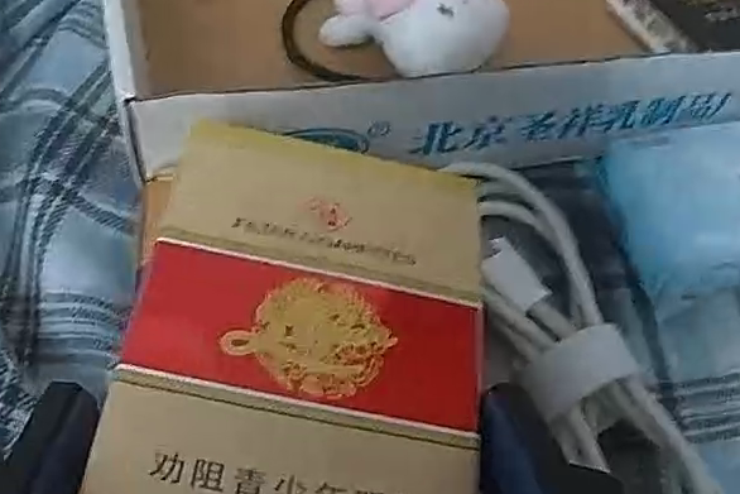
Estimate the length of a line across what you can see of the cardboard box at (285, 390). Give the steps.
Actual span ~ 5.3 cm
Edge pixels: (120, 355), (475, 432)
Span in the image = sqrt((475 - 120)**2 + (432 - 355)**2) = 363 px
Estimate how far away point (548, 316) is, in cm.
15.6
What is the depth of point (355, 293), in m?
0.122
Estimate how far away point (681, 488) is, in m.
0.139
